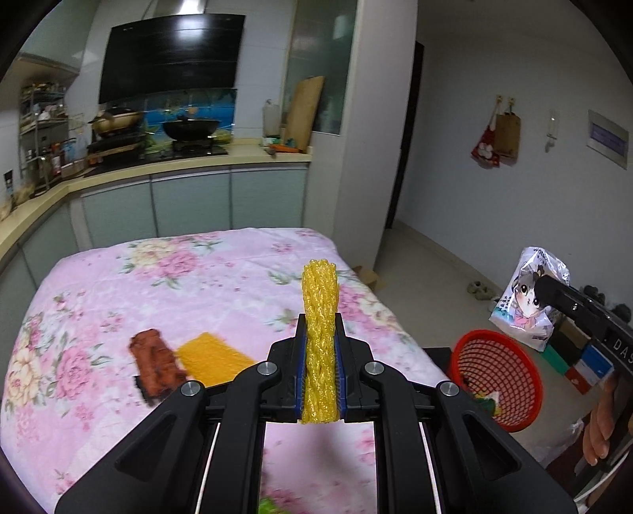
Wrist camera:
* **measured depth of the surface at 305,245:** 514 millimetres
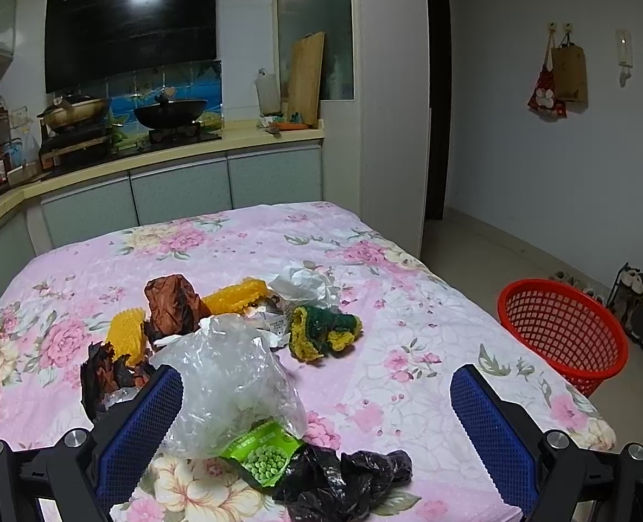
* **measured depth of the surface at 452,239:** 2213 millimetres
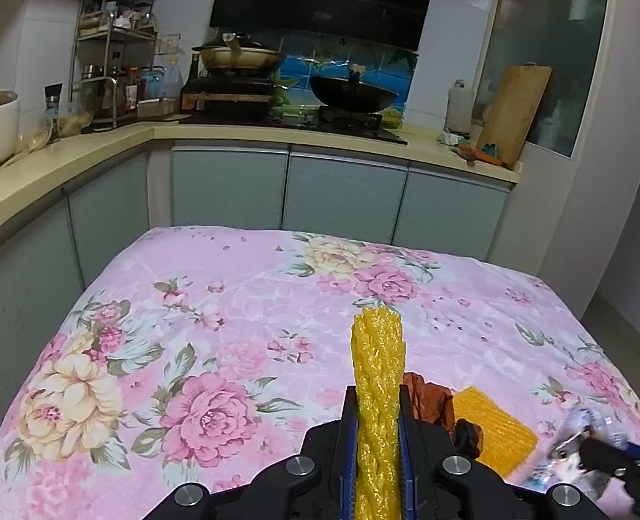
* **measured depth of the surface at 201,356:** 286 millimetres
